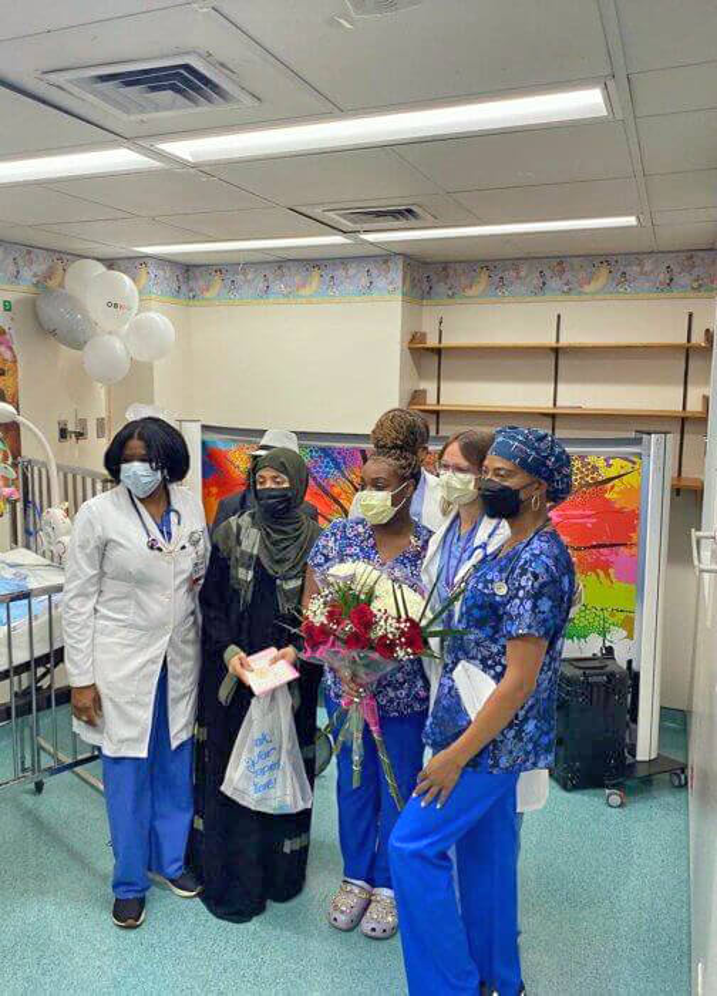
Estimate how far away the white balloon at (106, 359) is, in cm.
425.4
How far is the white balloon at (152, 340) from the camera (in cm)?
430.1
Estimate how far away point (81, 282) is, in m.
4.309
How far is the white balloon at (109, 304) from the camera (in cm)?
414.5
